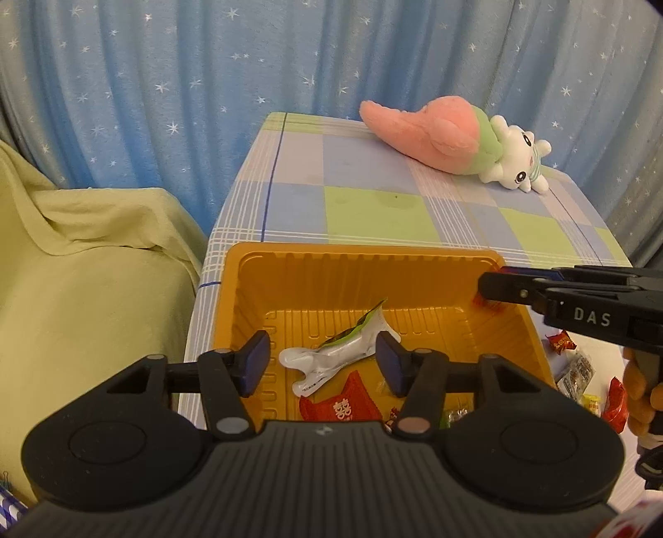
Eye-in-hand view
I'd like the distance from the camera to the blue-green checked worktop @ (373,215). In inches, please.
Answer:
15.9 in
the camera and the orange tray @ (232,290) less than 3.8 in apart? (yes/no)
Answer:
no
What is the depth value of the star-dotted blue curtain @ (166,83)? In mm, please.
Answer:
552 mm
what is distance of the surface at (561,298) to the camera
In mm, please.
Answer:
122 mm
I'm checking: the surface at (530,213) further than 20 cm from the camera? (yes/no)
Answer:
yes
